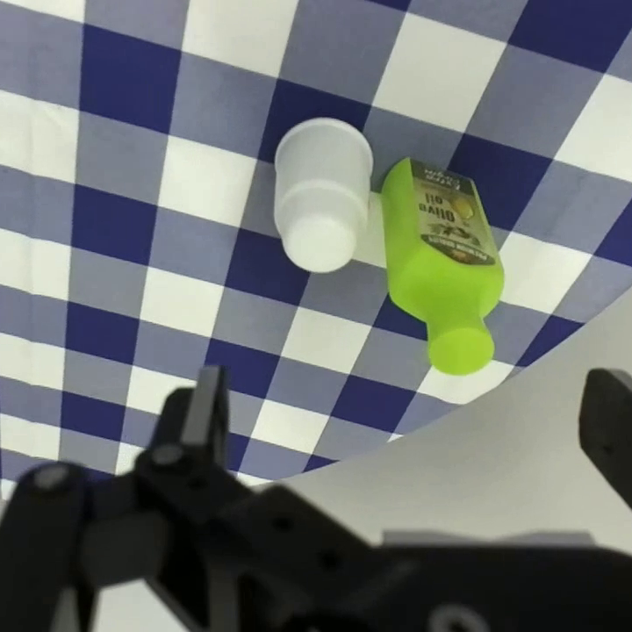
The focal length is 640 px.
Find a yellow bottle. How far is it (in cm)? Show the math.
Location: (442, 264)
Edge pixels: (387, 272), (500, 259)
Size in pixels = sqrt((500 - 387)^2 + (272 - 259)^2) = 114 px
True size ≈ 4.0 cm
Depth = focal length * true size / size in pixels = 640 * 4.0 / 114 = 22.5 cm
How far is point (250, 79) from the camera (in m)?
0.284
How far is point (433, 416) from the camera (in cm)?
40.4
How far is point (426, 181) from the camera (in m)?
0.277
